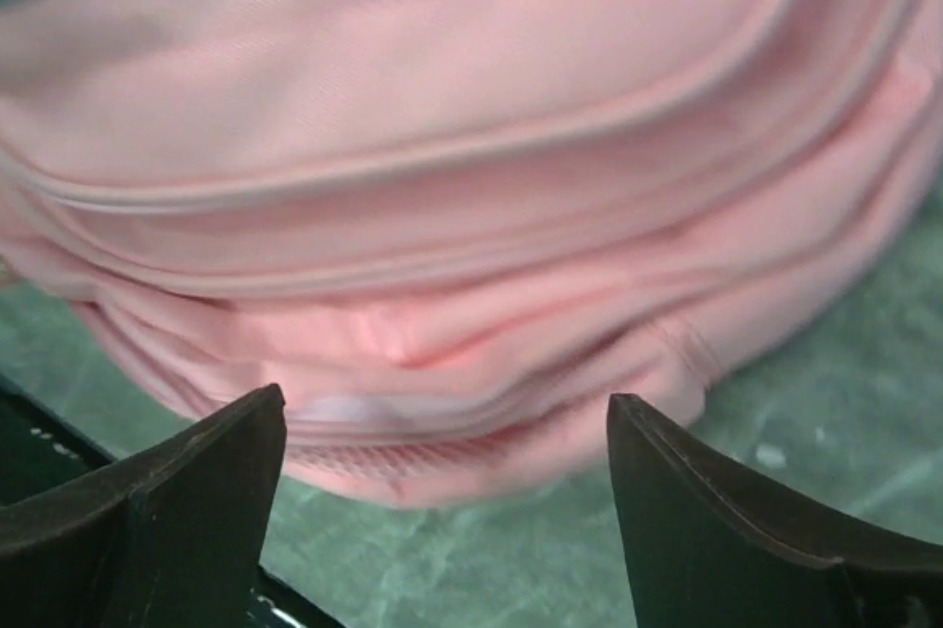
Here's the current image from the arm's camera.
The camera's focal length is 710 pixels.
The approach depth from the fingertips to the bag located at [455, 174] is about 4 cm.
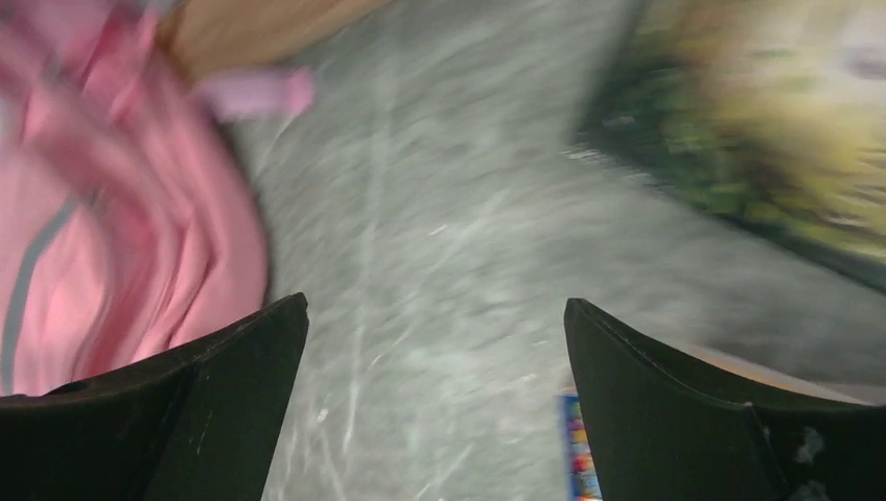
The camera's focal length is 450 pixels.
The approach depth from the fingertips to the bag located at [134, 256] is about 10 cm.
